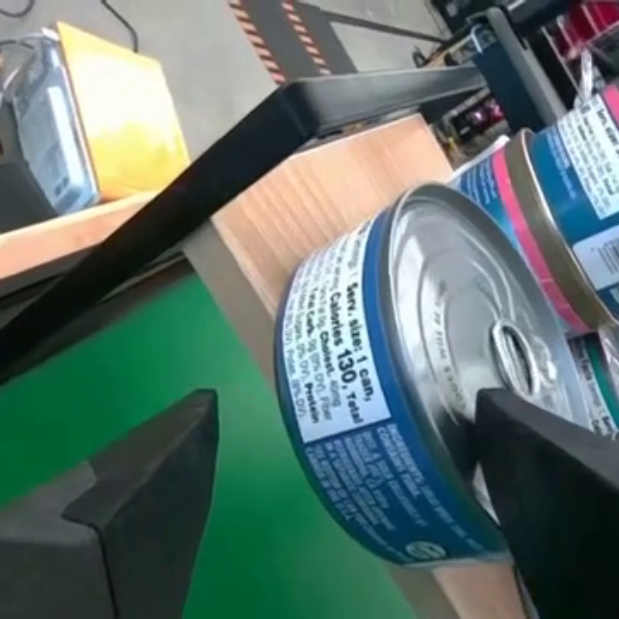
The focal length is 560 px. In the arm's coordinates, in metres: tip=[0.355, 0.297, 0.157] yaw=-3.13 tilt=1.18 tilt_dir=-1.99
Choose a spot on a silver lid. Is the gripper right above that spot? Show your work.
Silver lid: pixel (432, 396)
Where the gripper would land: (348, 412)
Offset right in the image ~ 0.002 m
Offset up in the image ~ -0.002 m
Image right, in the arm's axes = (cos(yaw), sin(yaw)) = (cos(-3.13), sin(-3.13)) = (-1.000, -0.012)
Image up, in the arm's axes = (-sin(yaw), cos(yaw)) = (0.012, -1.000)
Move = offset right * image right + offset up * image up = 0.002 * (-1.000, -0.012) + (-0.002) * (0.012, -1.000) = (-0.002, 0.002) m
New position = tip + move = (0.355, 0.297) + (-0.002, 0.002) = (0.353, 0.299) m
Length of the move = sqrt((-0.002)**2 + 0.002**2) = 0.003 m
Lined up (within 0.02 m)? 0.003 < 0.02, so yes
